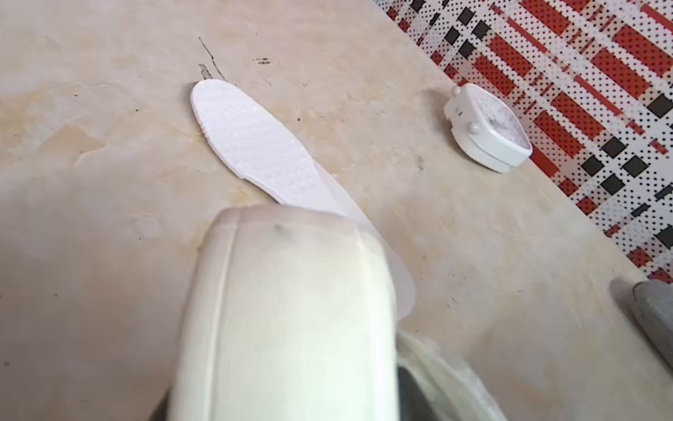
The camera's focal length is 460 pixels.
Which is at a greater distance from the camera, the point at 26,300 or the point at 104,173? the point at 104,173
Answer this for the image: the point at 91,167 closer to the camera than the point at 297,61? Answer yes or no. yes
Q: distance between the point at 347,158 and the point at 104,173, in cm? 21.7 cm
